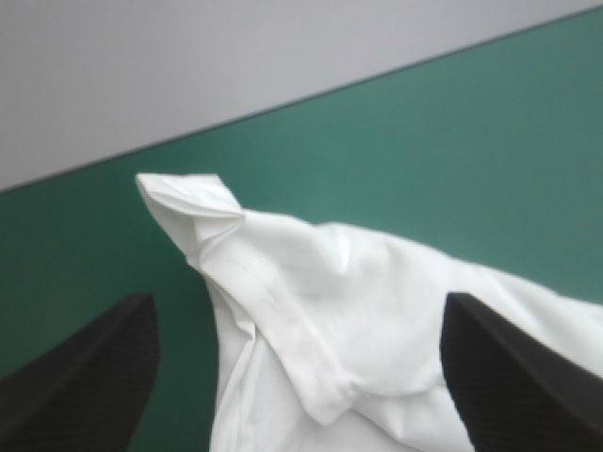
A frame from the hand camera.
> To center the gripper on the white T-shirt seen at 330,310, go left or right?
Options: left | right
right
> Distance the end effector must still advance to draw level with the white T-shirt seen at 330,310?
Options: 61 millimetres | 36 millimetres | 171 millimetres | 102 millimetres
102 millimetres
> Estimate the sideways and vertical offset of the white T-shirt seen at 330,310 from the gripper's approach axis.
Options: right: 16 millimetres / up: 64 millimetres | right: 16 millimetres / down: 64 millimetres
right: 16 millimetres / down: 64 millimetres
